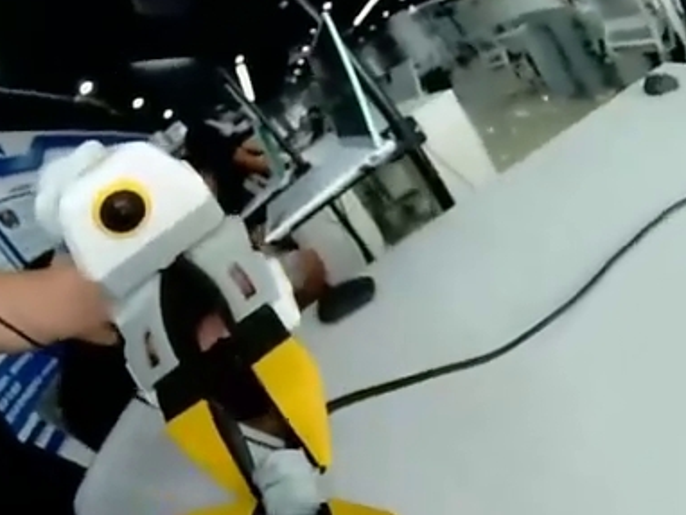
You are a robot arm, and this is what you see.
1. What distance separates the spot at pixel column 507, row 451 from the camera in inches? Just the number.
9.3
2. Please give distance of the spot at pixel column 505, row 194 from the spot at pixel column 225, row 463. Give it in inches. Just the number.
22.8
3. Camera-to-spot at pixel column 505, row 194 range in inches? Just the number.
22.7
4. How far apart, point to point, are the spot at pixel column 507, row 451 and the spot at pixel column 548, row 463 in inches? Just the number.
1.5
5. The spot at pixel column 595, row 392 vs the spot at pixel column 399, row 392, which is nearer the lens?
spot at pixel column 595, row 392
6. Along the optical axis, what's the offset from the spot at pixel column 173, row 201 to the spot at pixel column 548, row 463 in inches? Just the number.
2.7
7. How far off is the spot at pixel column 225, row 463 from whoever took this picture in inches? Just the number.
4.8
